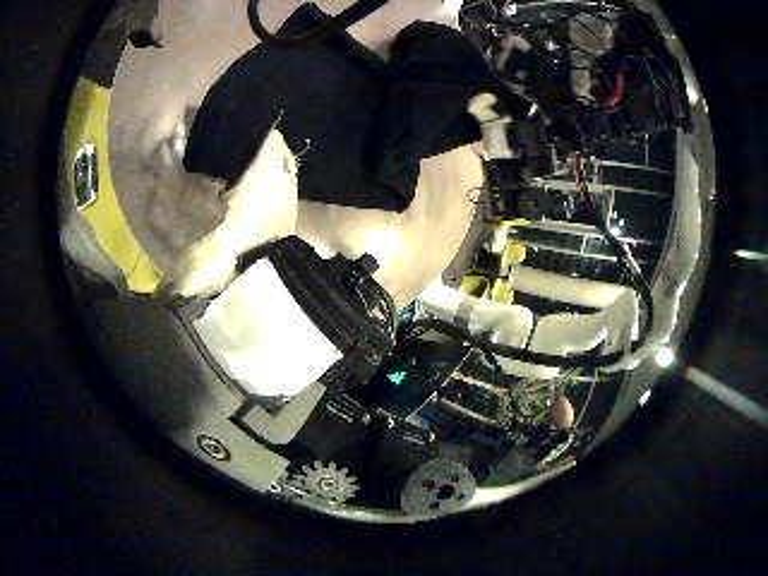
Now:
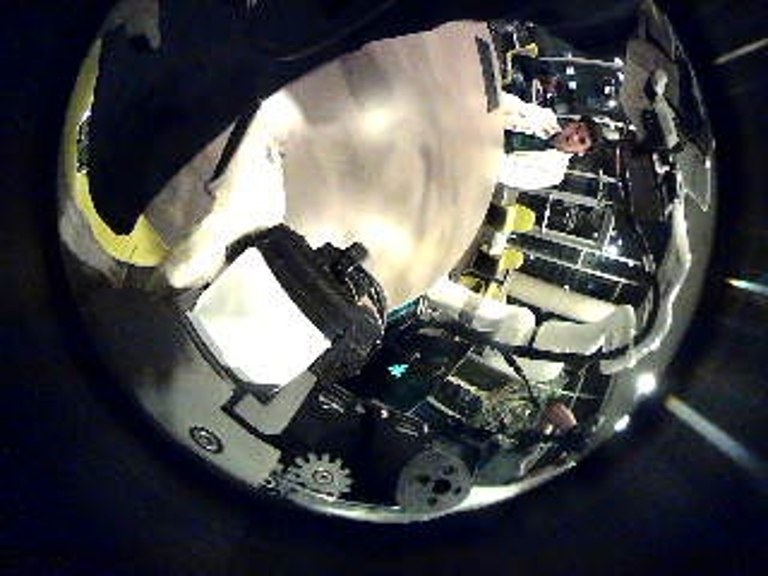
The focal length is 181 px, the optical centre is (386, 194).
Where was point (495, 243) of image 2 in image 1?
[495, 241]
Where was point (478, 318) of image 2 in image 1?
[473, 320]
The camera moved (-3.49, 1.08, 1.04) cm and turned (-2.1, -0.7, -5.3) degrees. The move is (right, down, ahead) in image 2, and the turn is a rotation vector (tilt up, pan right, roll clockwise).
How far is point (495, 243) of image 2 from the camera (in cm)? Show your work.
Match in image 1: (495, 241)
Lens distortion: too large to triangulate
Depth by eye ~ 336.7 cm
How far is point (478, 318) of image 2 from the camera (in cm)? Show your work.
Match in image 1: (473, 320)
Lens distortion: too large to triangulate
Depth by eye ~ 37.6 cm
